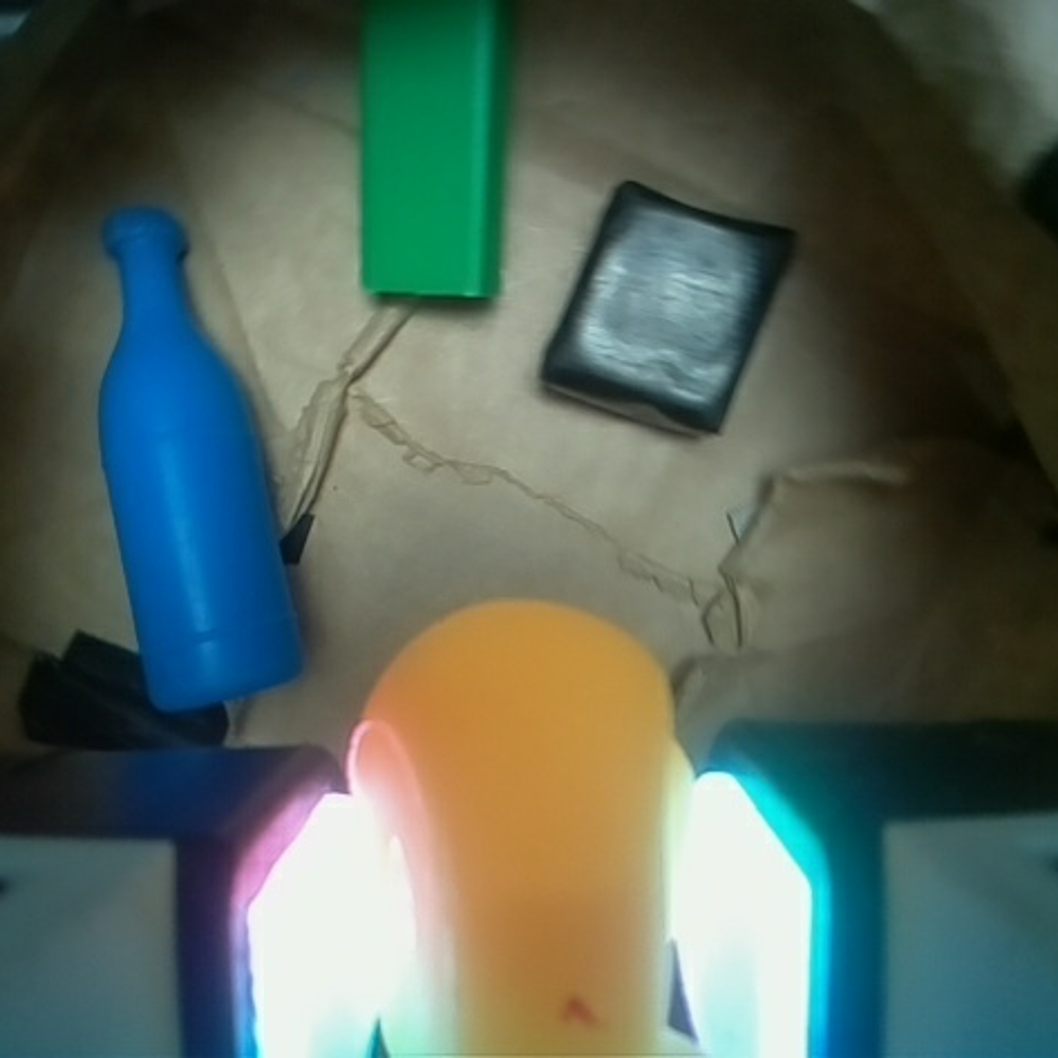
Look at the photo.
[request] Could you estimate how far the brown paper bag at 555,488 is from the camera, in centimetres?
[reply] 18.3 centimetres
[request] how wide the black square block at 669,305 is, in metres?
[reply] 0.039 metres
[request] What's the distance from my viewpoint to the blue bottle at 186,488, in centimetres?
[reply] 15.1 centimetres
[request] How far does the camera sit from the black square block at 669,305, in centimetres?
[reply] 15.4 centimetres
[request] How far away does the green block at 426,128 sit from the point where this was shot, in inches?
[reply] 5.8 inches
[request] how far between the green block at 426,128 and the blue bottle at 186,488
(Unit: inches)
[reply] 3.5 inches
